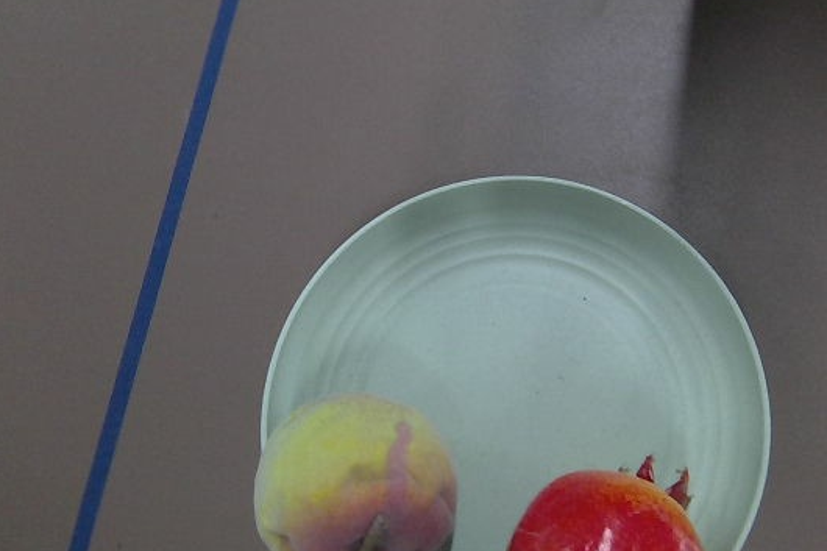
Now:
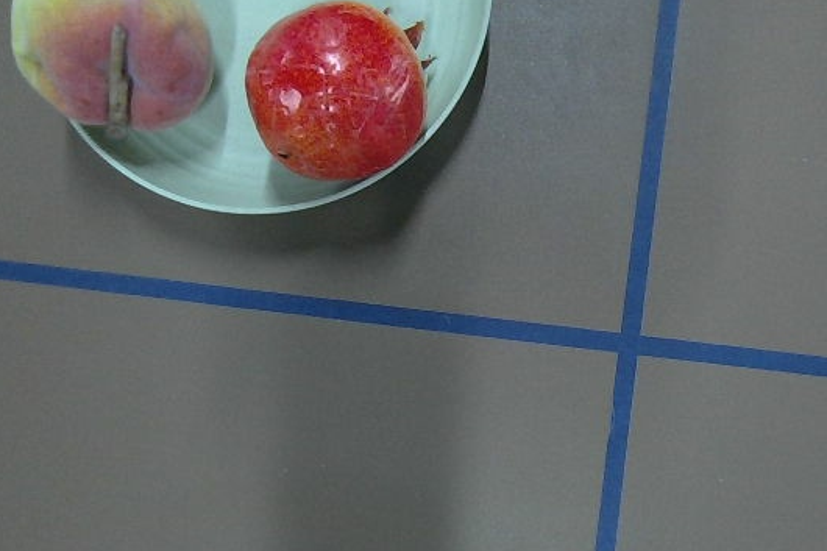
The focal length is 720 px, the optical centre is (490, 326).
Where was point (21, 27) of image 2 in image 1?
[273, 508]
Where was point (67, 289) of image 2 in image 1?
out of view
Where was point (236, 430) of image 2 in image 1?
out of view
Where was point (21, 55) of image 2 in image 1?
[266, 529]
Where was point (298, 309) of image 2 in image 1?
out of view
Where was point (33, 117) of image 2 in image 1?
[240, 517]
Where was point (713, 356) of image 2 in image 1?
out of view
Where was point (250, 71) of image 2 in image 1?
out of view
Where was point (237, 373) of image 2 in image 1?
out of view
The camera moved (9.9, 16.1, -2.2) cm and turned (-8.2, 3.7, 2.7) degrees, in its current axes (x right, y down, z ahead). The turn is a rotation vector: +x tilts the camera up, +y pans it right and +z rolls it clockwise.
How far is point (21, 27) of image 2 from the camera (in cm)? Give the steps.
Match in image 1: (273, 508)
Lens distortion: small
Without the rotation = (273, 508) rotated by (8.2, -3.7, -2.7) degrees = (234, 415)
Shift in y = 415 − 27 = 388 px
Pixels from centre = 415 − 326 = 89 px
Depth = (focal length × move down − pixels from centre × move ahead) ÷ shift = (720 × 16.1 − 89 × (-2.2)) ÷ 388 = (11592 − (-195.8)) ÷ 388 = 11787.8 ÷ 388 = 30.4 cm
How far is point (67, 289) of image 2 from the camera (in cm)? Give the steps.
Match in image 1: out of view, so can't triangulate
Estimated depth ≈ 37.8 cm
